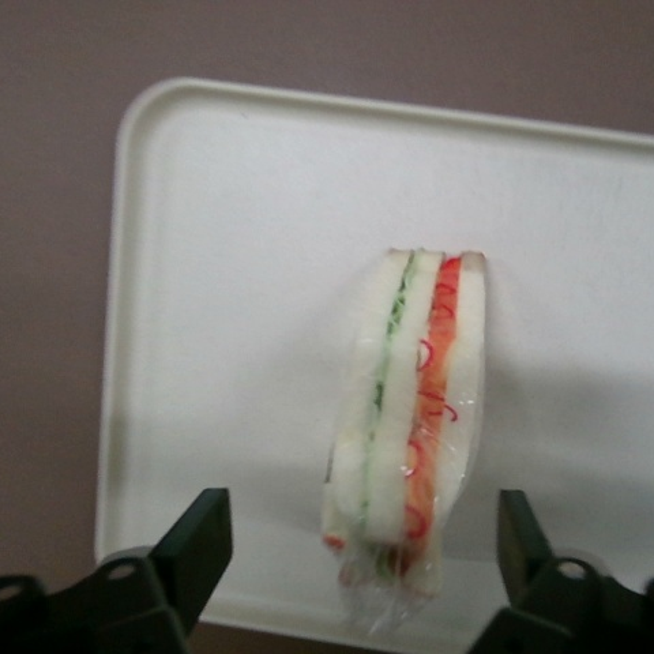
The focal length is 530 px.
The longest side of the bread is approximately 13.7 cm.
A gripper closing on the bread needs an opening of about 5.2 cm.
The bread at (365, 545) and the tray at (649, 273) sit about 17.3 cm from each other.
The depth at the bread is 18.2 cm.
